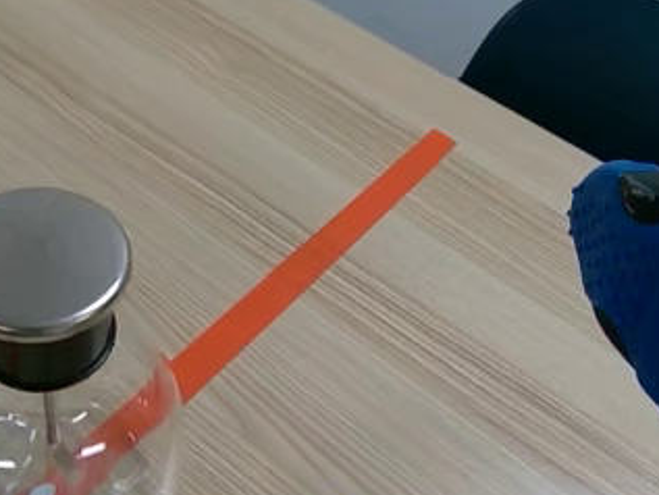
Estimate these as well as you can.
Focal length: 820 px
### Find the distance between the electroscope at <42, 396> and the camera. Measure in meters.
0.246 m

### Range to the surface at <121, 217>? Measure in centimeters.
42.7 cm

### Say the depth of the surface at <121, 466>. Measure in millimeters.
262 mm

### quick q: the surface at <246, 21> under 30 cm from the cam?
no

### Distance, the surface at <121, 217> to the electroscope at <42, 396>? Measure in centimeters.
19.2 cm

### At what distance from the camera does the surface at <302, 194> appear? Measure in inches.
18.3 in

